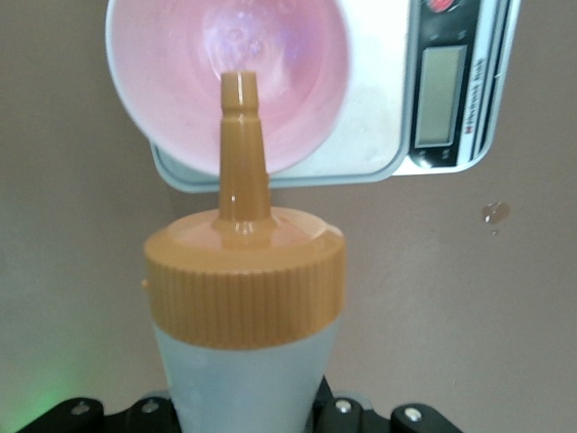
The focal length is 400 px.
In terms of distance from the camera, by what margin does pixel [86, 285] exceed the sauce at [241, 321] in inches?
about 9.3 inches

Which one's nearer, pixel [329, 406] or pixel [120, 248]?
pixel [329, 406]

Would you say pixel [131, 432] is behind pixel [259, 207], depth-wise, from the camera's view? Write 1 for yes and 0 for no.
0

